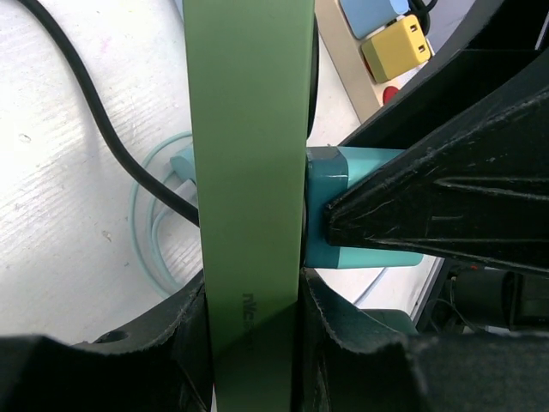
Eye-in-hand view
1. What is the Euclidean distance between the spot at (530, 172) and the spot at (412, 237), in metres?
0.034 metres
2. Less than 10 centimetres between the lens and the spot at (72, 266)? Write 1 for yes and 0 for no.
0
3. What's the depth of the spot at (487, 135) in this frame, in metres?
0.082 metres
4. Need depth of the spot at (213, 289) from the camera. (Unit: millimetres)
99 millimetres
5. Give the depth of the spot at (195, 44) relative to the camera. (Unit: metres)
0.073 metres
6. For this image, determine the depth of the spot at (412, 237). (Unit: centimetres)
10.1 centimetres
